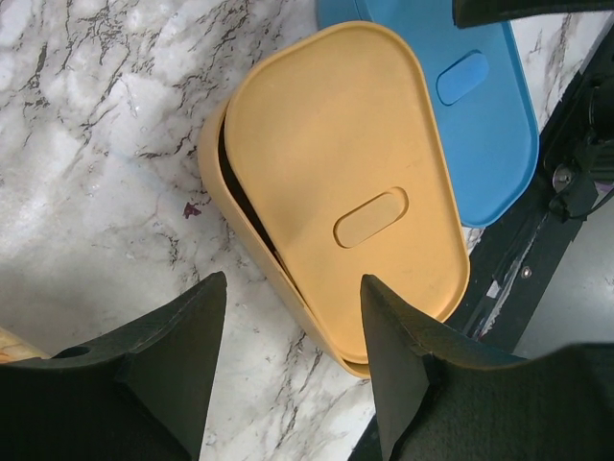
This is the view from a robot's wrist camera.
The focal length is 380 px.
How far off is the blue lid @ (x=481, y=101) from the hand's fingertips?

My estimate: 17.7cm.

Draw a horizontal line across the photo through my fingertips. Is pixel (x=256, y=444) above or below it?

Pixel (x=256, y=444) appears below the fingertips in the photo.

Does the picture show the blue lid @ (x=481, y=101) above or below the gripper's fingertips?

The blue lid @ (x=481, y=101) appears above the gripper's fingertips in the picture.

